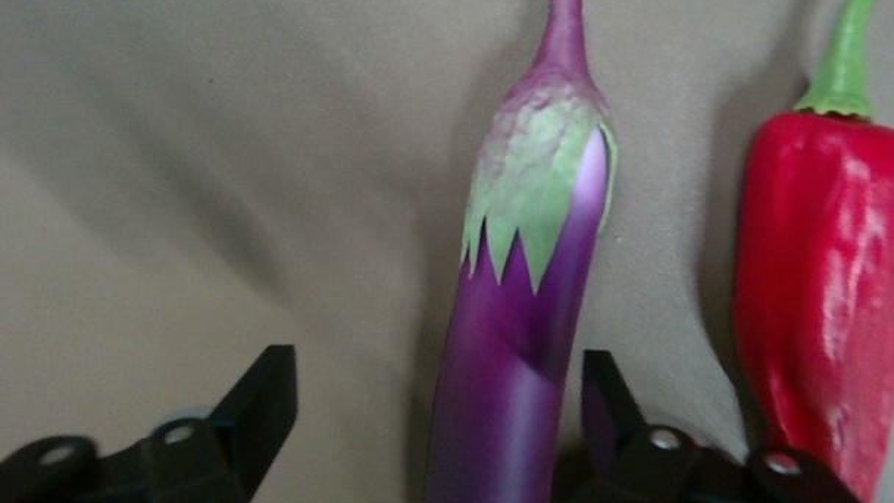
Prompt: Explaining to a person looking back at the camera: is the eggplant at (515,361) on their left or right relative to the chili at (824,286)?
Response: Right.

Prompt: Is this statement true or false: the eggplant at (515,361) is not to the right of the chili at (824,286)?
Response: True.

